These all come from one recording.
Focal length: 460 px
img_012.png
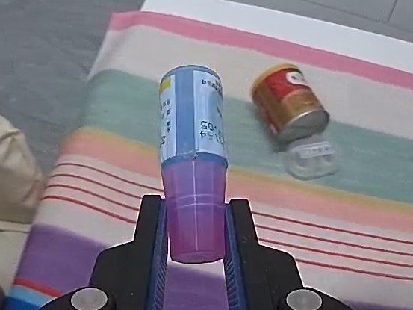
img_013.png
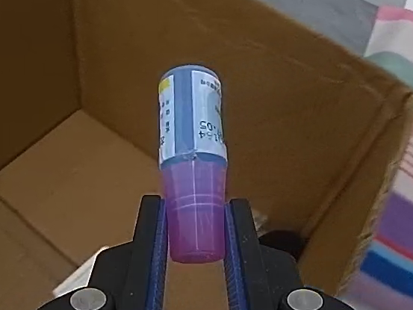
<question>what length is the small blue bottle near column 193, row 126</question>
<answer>5.8 cm</answer>
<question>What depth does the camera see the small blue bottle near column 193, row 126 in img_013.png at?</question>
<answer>12.8 cm</answer>
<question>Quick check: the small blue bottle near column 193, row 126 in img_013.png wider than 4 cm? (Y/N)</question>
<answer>N</answer>
